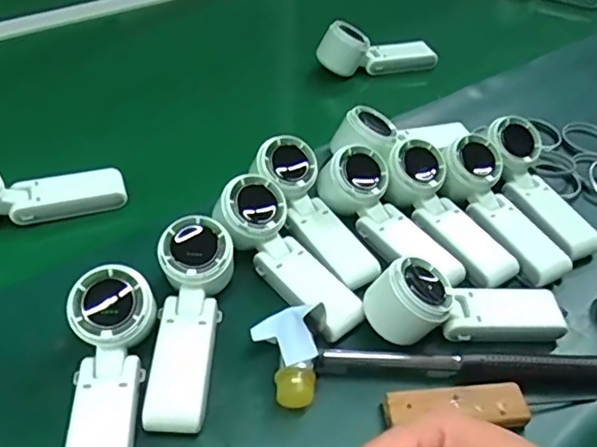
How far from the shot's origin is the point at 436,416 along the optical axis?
0.965ft

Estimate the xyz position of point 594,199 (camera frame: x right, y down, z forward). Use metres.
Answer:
(0.307, -0.025, 0.594)

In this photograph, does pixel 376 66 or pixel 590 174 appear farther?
pixel 376 66

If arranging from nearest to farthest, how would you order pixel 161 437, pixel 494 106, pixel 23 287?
pixel 161 437
pixel 23 287
pixel 494 106

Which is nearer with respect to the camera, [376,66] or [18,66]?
[376,66]

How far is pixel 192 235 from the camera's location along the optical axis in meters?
0.458

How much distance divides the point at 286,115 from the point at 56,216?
2.287ft

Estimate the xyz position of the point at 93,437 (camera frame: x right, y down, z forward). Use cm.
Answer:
(-13.4, 14.0, 37.5)

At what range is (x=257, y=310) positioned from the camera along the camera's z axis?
0.477 meters

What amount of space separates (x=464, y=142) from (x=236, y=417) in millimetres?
332

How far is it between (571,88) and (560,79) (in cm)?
1.8

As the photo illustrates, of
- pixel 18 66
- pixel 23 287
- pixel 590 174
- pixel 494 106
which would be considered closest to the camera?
pixel 23 287

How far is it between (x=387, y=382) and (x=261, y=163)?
22.3 cm

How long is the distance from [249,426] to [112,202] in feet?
0.861

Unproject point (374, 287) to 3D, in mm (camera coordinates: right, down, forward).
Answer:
(61, 51, 457)

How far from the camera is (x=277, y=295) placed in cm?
49.0

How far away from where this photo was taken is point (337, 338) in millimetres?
453

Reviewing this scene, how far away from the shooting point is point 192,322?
17.25 inches

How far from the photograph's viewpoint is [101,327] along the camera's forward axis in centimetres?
40.6

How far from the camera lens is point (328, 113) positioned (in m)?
0.792

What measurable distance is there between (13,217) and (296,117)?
70.7 cm

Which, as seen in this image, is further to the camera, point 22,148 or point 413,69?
point 22,148

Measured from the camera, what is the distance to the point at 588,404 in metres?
0.434
